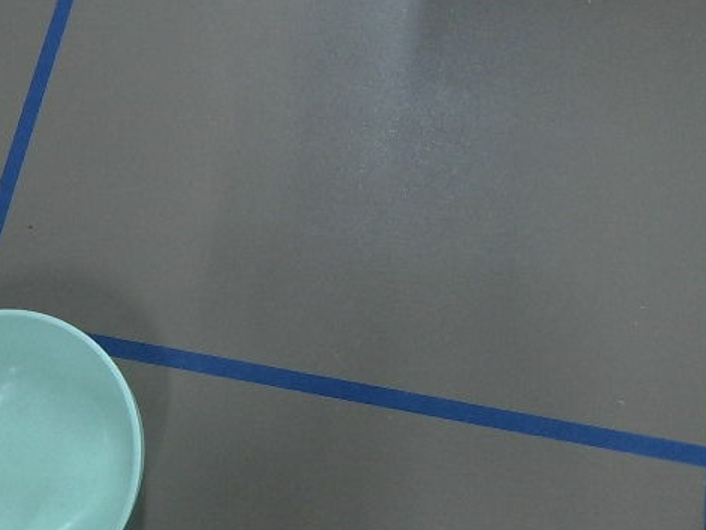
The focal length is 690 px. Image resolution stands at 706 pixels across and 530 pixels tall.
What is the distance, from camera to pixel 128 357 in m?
0.37

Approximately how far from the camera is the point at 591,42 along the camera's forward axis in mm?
404

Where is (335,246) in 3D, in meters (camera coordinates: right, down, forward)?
(-0.010, -0.010, 0.379)

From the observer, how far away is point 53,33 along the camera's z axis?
40.4 cm

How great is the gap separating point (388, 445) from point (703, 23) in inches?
11.81

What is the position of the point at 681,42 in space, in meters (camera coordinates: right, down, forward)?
(0.188, -0.128, 0.405)

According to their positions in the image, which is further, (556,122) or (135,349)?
(556,122)

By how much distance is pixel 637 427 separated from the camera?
361mm

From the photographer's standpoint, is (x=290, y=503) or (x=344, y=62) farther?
(x=344, y=62)

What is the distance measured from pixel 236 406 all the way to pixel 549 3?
0.29 metres

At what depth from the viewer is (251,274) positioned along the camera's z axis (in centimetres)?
37.5

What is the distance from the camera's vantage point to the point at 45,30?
40.4cm

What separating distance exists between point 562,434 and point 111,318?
0.24 metres

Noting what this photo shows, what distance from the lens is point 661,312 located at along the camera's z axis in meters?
0.37

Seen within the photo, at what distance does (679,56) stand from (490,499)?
0.27m

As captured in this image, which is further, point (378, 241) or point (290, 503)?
point (378, 241)

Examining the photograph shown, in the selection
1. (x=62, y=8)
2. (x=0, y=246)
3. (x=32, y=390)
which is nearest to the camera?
(x=32, y=390)

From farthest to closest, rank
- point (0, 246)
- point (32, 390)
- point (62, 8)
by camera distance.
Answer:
point (62, 8), point (0, 246), point (32, 390)

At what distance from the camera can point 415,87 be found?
1.306ft

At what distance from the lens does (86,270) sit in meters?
0.38

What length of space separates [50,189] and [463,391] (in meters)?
0.26

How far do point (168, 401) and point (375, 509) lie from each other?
4.74 inches

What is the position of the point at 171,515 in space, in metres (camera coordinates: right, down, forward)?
(-0.092, 0.128, 0.349)
